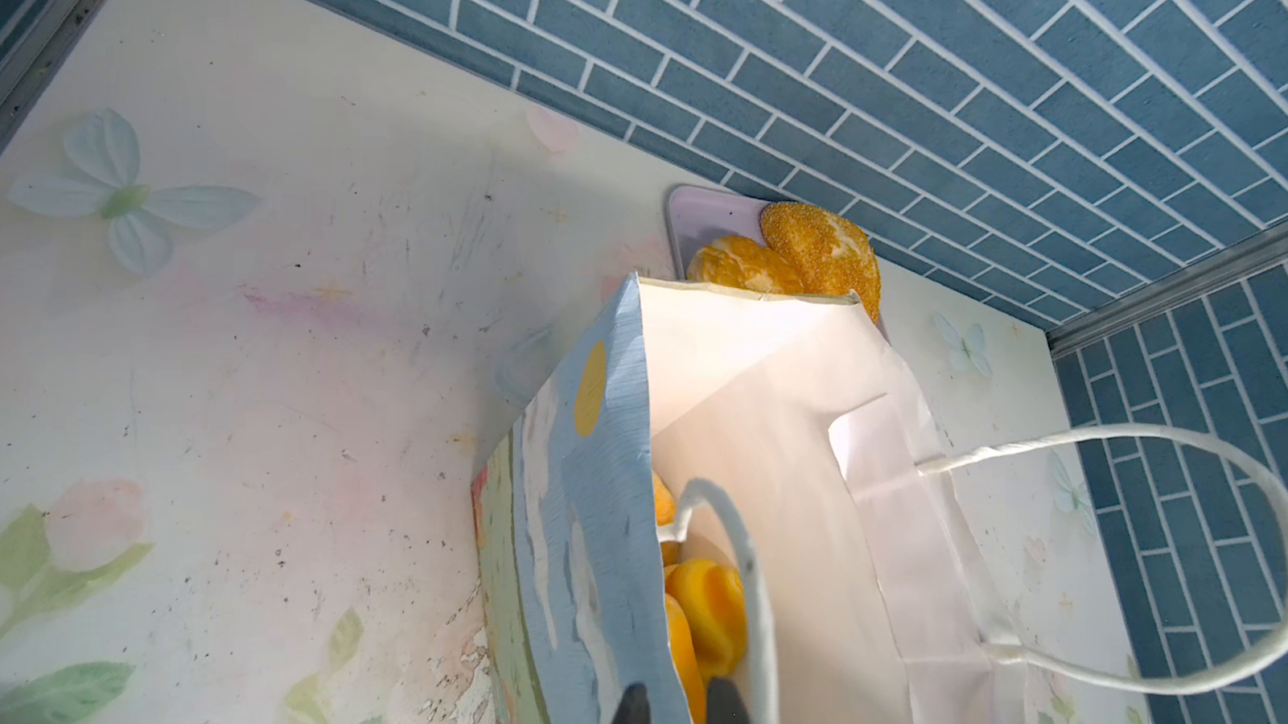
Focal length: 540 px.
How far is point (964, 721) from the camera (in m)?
0.18
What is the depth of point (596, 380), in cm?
15.7
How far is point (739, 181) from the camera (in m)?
0.62
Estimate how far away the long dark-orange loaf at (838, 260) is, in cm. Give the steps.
Actual size: about 13.8 cm
Edge pixels: (761, 227), (880, 278)
Size in the image = sqrt((880 - 761)^2 + (278 - 227)^2) = 129 px
Depth = focal length * actual size / size in the image = 540 * 13.8 / 129 = 57.8 cm
